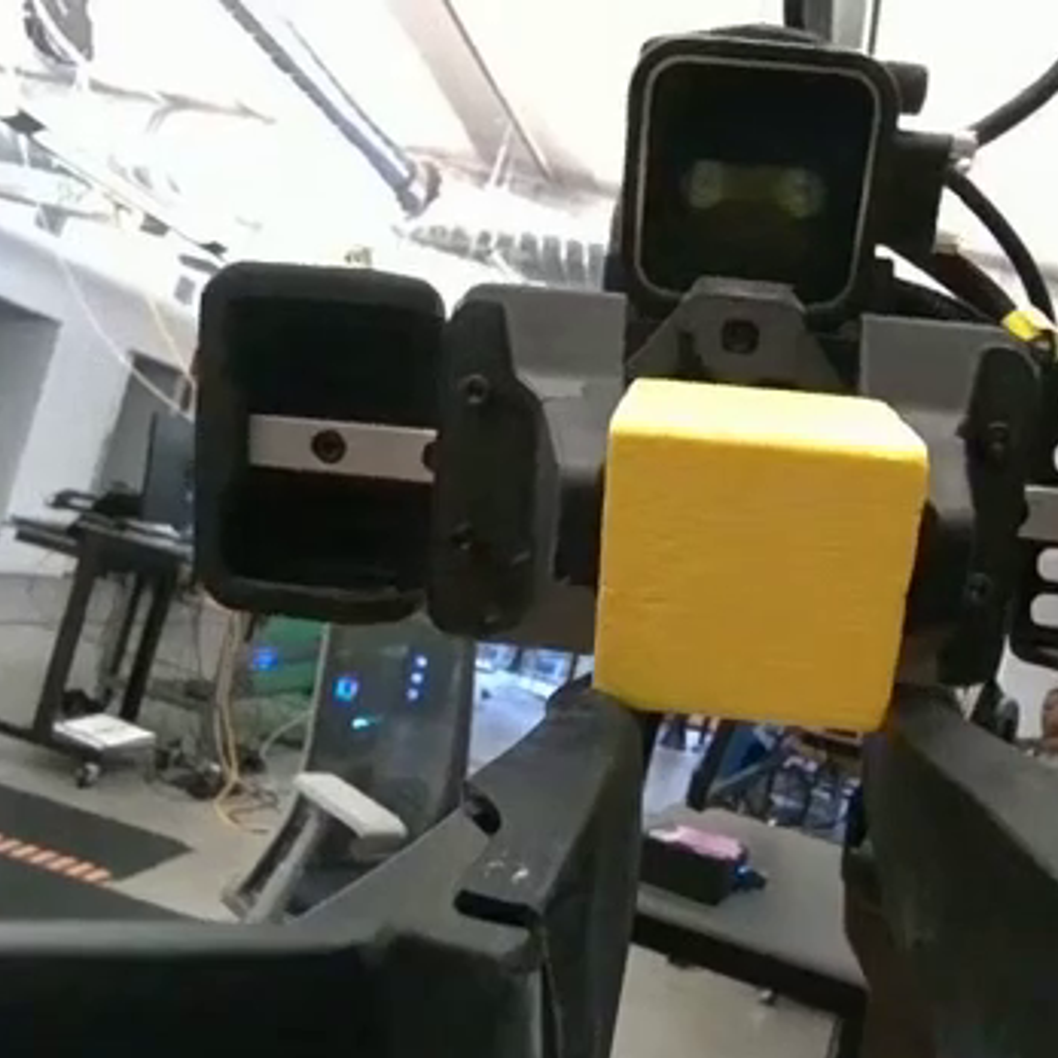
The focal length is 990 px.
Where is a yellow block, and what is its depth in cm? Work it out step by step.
Position in the image: (766, 483)
Edges: (601, 537), (910, 570)
Span in the image = √((910 − 601)² + (570 − 537)²) = 311 px
Actual span ≈ 3.1 cm
Distance from the camera = focal length × actual span ÷ span in the image = 990 × 3.1 ÷ 311 = 9.9 cm
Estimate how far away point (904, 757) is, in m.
0.095
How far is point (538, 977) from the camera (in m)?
0.057
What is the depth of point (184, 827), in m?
3.032
